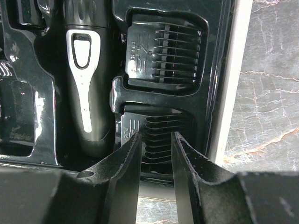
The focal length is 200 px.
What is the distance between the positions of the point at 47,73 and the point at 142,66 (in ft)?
0.225

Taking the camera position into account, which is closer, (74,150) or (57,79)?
(57,79)

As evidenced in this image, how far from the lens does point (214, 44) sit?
0.402ft

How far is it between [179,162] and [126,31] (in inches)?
3.72

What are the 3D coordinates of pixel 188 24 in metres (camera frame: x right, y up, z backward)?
(0.025, 0.056, -0.127)

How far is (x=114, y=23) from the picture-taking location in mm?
139

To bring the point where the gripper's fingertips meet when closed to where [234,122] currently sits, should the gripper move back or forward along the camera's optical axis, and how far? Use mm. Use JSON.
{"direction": "forward", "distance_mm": 37}

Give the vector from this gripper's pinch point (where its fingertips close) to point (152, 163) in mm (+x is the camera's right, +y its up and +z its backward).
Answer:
(-3, -22, -4)

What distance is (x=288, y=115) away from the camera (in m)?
0.178

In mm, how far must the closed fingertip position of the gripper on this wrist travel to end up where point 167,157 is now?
19

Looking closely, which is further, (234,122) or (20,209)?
(234,122)

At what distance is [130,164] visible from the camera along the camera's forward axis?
0.292 feet

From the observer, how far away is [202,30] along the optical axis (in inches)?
4.91

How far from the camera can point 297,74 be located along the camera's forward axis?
0.552 feet

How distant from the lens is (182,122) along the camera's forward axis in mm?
141

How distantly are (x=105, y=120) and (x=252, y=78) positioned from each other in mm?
132

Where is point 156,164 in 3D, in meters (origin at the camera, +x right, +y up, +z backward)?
(0.006, -0.041, -0.154)

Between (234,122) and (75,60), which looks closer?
(75,60)

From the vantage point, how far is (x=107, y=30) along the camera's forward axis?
13.7 centimetres

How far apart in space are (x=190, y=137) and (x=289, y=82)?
0.107 m

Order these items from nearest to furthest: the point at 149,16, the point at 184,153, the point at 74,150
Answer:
the point at 184,153 < the point at 149,16 < the point at 74,150

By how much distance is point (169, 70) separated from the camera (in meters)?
0.136

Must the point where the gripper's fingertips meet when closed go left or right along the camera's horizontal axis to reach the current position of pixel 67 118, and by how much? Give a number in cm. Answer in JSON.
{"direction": "left", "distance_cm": 7.0}

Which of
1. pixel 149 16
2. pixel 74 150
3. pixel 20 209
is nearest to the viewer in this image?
pixel 20 209

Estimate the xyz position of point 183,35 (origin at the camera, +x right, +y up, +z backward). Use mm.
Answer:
(22, 49, -130)

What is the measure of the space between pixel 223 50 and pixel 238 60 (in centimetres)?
1.1

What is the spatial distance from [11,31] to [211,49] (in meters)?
0.135
